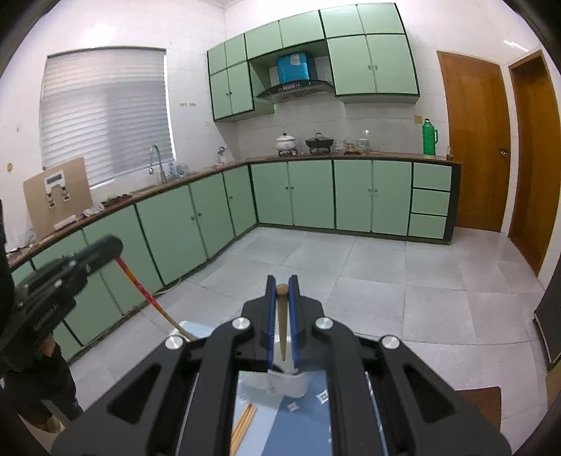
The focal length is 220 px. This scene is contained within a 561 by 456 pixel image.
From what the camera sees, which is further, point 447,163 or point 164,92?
point 164,92

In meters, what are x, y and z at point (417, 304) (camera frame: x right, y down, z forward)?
(0.860, 0.472, 1.101)

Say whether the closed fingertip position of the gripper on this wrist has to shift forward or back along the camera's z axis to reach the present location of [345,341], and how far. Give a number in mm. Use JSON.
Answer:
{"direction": "back", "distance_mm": 62}

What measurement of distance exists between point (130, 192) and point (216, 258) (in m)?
1.051

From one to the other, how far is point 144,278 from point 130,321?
1.173 ft

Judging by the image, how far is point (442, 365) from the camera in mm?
670

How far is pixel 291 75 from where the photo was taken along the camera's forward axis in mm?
1879

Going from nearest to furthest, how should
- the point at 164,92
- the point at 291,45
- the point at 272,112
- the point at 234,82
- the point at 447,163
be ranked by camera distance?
the point at 447,163, the point at 291,45, the point at 164,92, the point at 234,82, the point at 272,112

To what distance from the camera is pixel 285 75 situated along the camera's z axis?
190.6 cm

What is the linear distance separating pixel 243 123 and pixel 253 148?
1.315ft

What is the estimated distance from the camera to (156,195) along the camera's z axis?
4.483 ft

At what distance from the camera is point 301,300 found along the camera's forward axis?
0.329 ft

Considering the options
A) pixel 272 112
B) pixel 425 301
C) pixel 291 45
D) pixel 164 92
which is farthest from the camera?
pixel 272 112

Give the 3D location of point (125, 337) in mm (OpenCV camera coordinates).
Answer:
(-1063, 739, 1035)

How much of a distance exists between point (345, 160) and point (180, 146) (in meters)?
1.743

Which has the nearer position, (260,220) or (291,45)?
(291,45)

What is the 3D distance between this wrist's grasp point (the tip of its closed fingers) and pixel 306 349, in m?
0.060

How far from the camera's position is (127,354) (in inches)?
35.96

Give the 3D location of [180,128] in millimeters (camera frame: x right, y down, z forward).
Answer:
(-1128, -1132, 2019)

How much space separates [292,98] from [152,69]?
1649mm

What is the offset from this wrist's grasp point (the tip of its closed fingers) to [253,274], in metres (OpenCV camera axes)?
(-0.223, 0.321, 1.538)

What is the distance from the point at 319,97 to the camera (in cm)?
212.0

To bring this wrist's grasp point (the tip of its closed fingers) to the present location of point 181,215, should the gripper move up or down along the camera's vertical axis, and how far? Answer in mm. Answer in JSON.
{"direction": "up", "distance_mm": 145}

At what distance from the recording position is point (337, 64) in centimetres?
150.1

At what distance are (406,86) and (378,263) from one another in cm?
156.7

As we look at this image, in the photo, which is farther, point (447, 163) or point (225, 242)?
point (225, 242)

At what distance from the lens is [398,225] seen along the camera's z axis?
70.66 inches
